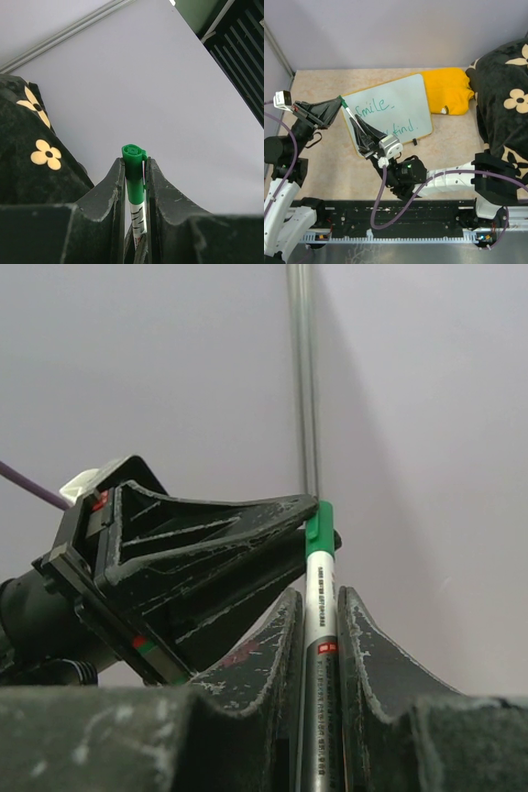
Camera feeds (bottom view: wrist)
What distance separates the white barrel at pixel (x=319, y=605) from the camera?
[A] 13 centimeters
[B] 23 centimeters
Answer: A
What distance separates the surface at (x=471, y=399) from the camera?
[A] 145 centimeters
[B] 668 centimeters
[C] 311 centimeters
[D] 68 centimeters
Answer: D
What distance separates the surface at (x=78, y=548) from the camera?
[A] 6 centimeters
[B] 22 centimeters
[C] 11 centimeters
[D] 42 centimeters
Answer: B
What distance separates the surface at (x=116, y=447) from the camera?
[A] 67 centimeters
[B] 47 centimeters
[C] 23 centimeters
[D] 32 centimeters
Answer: A
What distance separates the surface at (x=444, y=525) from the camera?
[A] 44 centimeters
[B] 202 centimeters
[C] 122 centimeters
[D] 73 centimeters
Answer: D
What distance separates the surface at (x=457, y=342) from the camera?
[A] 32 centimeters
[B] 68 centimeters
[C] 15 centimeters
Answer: B
